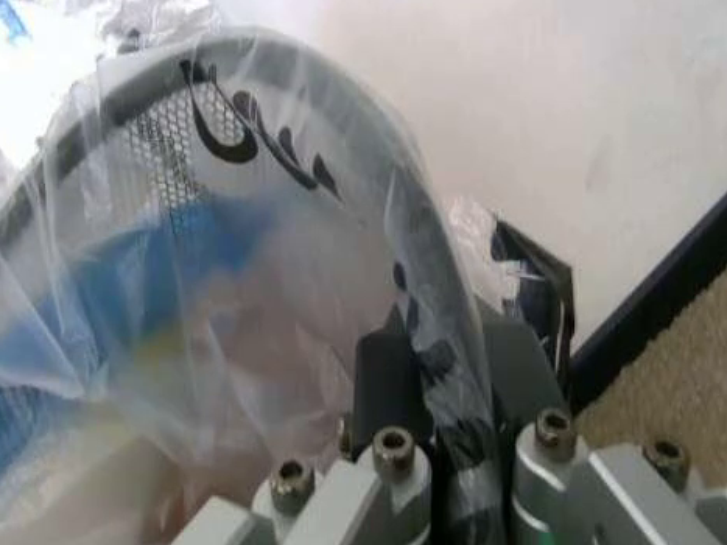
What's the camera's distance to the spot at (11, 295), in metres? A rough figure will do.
Its depth is about 0.17 m.
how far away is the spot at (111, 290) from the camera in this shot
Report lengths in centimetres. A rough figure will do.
17 cm.
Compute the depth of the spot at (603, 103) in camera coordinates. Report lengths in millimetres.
Maybe 416 mm.
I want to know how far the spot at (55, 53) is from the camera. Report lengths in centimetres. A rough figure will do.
The camera is 33 cm from the spot at (55, 53).
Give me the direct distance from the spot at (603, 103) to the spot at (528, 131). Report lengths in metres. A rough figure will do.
Around 0.07 m.
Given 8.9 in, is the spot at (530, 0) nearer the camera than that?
no
